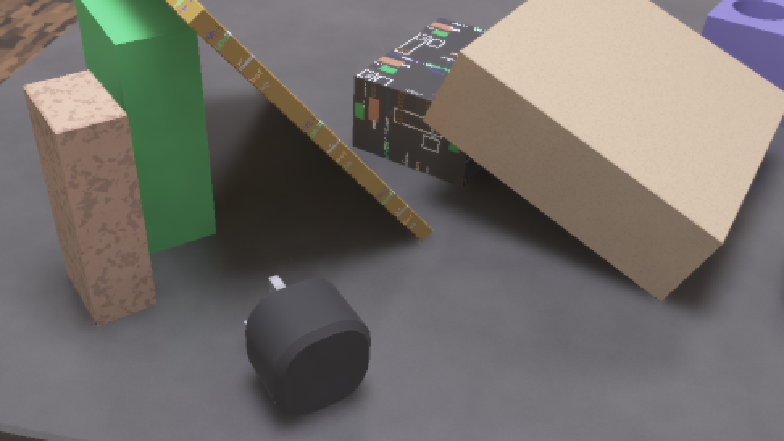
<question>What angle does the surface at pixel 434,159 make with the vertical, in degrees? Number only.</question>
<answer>0</answer>
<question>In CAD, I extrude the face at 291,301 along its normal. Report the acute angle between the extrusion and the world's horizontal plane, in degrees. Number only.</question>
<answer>85</answer>
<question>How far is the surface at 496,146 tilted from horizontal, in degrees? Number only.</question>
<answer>90</answer>
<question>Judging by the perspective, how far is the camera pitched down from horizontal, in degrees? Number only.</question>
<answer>37</answer>
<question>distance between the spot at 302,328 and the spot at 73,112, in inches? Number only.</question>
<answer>4.7</answer>
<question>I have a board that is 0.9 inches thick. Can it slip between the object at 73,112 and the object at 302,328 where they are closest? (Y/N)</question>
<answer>Y</answer>
